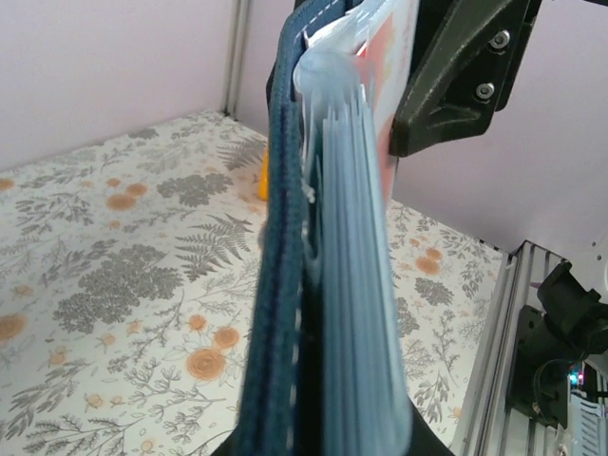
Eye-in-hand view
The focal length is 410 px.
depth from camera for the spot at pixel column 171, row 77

Around 81.2 centimeters.

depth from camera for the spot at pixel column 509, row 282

Around 68.0 centimeters.

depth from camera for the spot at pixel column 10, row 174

Around 62.0 centimeters.

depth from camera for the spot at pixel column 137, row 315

Around 47.4 centimeters.

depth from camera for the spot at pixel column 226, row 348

Around 46.5 centimeters.

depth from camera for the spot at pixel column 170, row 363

Around 43.6 centimeters.

